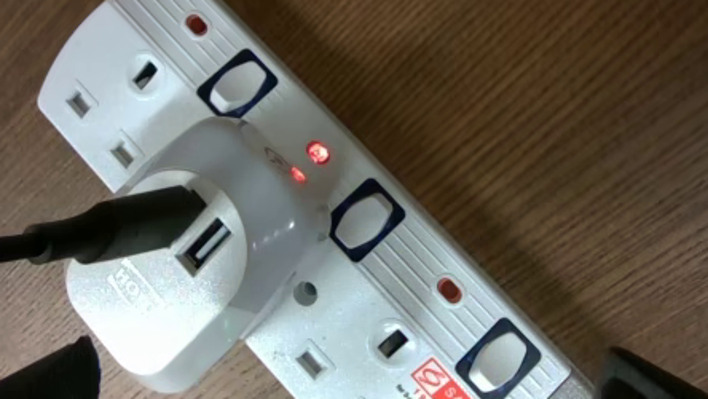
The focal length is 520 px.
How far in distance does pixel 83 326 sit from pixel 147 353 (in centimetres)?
8.7

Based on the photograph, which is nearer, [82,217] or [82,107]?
[82,217]

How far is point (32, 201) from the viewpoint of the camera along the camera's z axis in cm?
19.8

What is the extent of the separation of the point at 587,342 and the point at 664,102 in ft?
0.243

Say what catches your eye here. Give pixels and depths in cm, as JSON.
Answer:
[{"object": "white plug block", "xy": [185, 288], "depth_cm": 12.3}, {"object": "socket", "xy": [369, 264], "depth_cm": 14.7}]

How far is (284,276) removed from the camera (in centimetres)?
13.1

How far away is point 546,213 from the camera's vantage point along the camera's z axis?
0.157 m

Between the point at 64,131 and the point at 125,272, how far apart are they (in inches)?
2.55

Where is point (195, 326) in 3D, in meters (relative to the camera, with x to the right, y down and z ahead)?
(-0.038, 0.030, 0.124)

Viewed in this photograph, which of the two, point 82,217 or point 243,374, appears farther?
point 243,374

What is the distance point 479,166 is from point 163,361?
0.342ft

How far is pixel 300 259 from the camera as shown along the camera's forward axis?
0.133 m

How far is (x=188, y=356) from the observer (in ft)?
0.419

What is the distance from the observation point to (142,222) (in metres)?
0.103

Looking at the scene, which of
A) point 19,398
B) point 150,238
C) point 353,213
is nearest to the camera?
point 19,398

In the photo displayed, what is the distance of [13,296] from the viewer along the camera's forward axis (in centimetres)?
20.5

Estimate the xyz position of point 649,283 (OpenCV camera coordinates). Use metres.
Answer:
(0.087, 0.025, 0.153)

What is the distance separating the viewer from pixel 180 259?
0.122 meters
